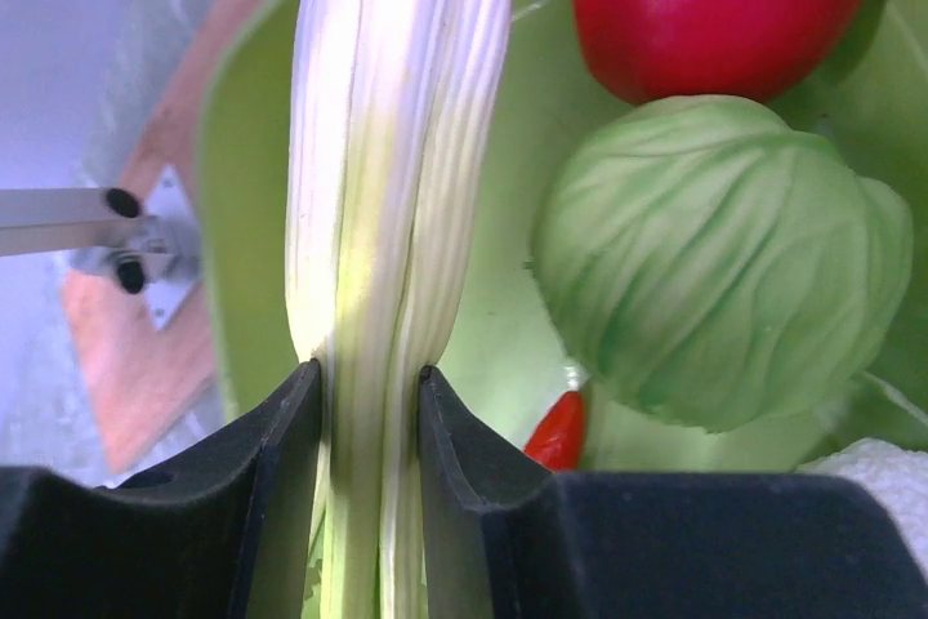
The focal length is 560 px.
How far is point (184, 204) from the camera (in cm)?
43.4
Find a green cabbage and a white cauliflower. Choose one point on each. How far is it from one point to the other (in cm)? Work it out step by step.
Green cabbage: pixel (721, 263), depth ≈ 12.6 cm
White cauliflower: pixel (888, 470), depth ≈ 13.8 cm
Offset in the image plane ≈ 7.0 cm
Depth offset = 13.8 - 12.6 = 1.2 cm
Straight-line distance = √(offset in the image plane² + depth offset²) = √(7.0² + 1.2²) = 7.1 cm
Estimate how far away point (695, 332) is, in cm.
13.1
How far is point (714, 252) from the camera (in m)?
0.13
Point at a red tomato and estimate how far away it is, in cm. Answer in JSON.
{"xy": [668, 48], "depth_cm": 15.4}
